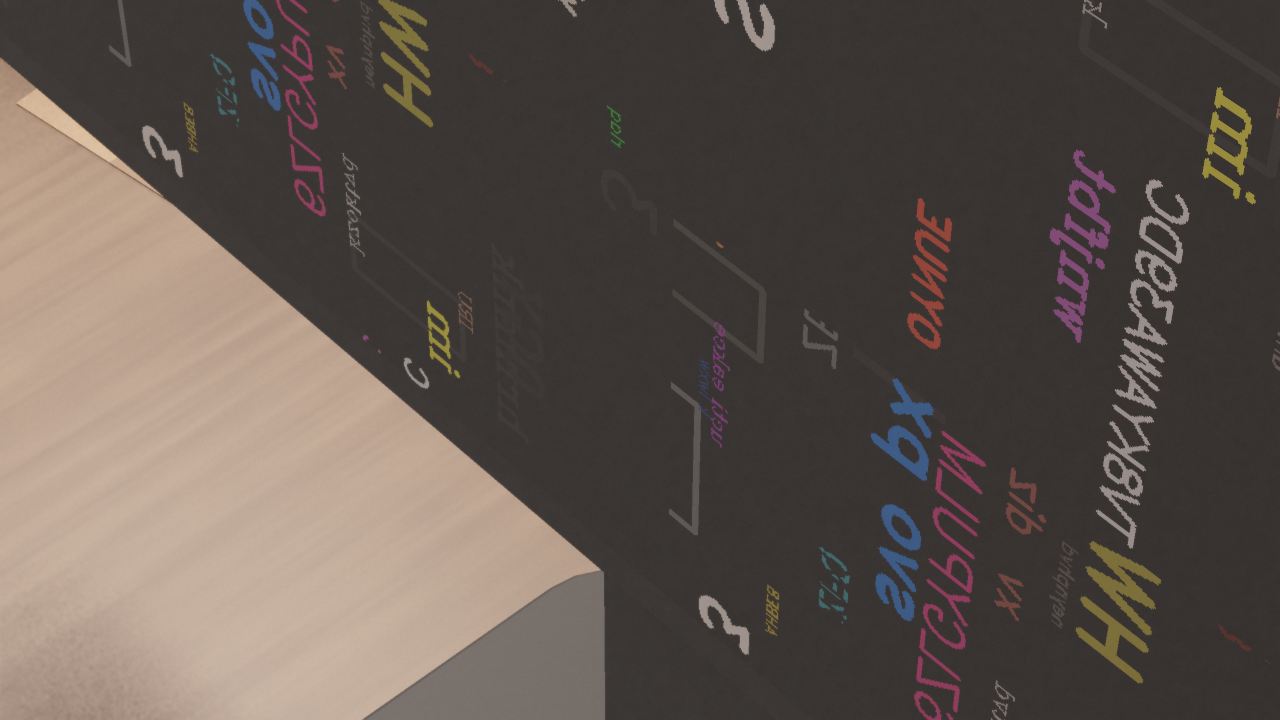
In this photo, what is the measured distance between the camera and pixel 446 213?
2.310ft

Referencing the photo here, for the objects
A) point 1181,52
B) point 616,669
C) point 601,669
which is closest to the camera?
point 1181,52

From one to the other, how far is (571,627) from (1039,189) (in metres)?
0.38

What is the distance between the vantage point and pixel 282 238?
0.77 meters

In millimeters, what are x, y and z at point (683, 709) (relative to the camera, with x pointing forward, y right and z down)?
(762, 10, 78)

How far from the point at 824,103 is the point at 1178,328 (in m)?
0.08

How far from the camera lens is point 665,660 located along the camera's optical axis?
75.6 cm

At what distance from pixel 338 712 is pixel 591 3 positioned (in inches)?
12.91

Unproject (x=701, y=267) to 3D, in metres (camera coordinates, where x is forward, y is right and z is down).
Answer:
(0.636, 0.011, -0.017)

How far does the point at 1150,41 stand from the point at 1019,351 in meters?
0.08

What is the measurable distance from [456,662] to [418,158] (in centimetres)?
22.9

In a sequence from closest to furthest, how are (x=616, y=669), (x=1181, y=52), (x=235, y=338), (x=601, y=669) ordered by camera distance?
1. (x=1181, y=52)
2. (x=616, y=669)
3. (x=601, y=669)
4. (x=235, y=338)

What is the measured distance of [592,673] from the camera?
893 mm

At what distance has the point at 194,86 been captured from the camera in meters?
0.77

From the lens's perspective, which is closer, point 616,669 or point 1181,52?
point 1181,52

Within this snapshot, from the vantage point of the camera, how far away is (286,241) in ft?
2.53

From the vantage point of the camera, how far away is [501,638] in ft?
2.96

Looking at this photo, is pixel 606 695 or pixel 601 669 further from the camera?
pixel 601 669

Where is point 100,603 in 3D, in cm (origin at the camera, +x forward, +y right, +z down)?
(92.1, -14.6, 6.6)

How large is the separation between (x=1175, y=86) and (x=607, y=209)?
0.17 meters

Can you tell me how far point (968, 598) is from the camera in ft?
2.04

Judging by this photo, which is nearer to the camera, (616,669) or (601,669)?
(616,669)

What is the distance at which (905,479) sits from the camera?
619 millimetres
